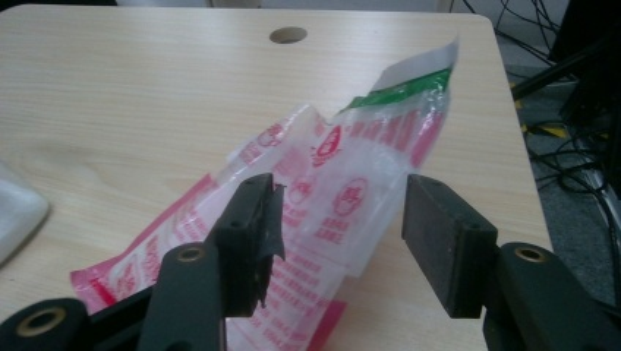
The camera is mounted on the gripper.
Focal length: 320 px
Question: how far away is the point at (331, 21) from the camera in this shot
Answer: The camera is 17.3 inches from the point at (331, 21).

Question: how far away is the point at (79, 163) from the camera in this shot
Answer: The camera is 11.1 inches from the point at (79, 163).

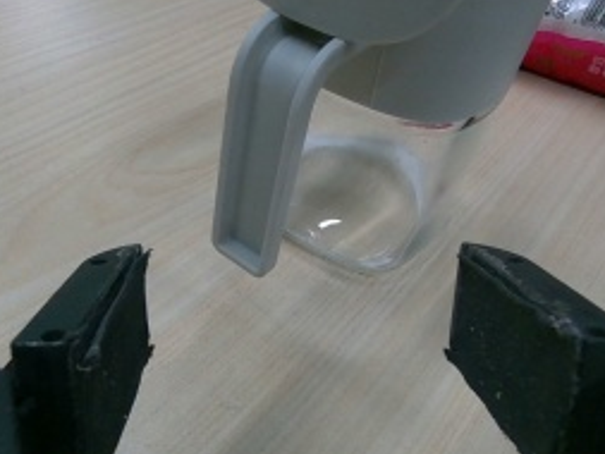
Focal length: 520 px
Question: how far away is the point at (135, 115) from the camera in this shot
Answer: The camera is 9.7 inches from the point at (135, 115).

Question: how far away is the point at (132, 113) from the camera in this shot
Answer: The camera is 9.7 inches from the point at (132, 113).

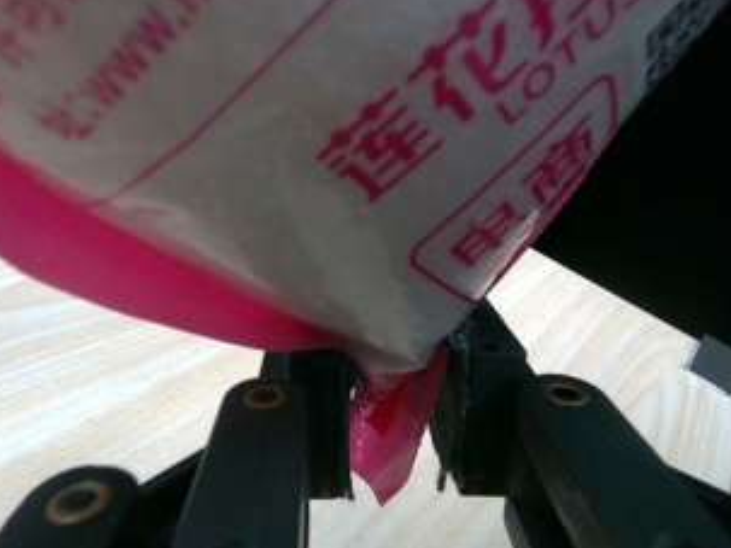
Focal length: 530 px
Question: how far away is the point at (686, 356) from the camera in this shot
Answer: The camera is 10.6 inches from the point at (686, 356).

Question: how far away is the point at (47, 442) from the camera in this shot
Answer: The camera is 5.4 inches from the point at (47, 442).

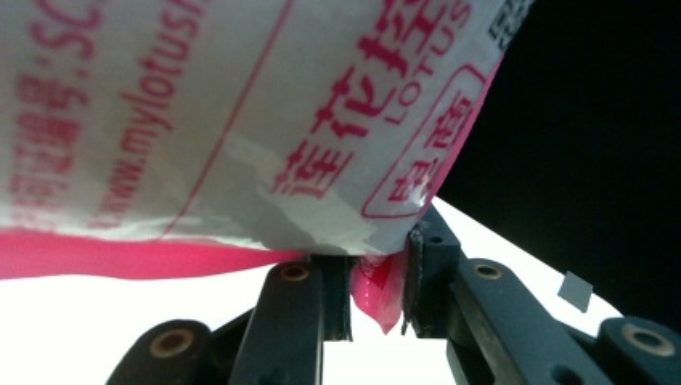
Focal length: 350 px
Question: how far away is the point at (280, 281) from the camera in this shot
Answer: The camera is 2.7 inches from the point at (280, 281).

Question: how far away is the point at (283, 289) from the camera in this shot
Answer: The camera is 2.6 inches from the point at (283, 289).

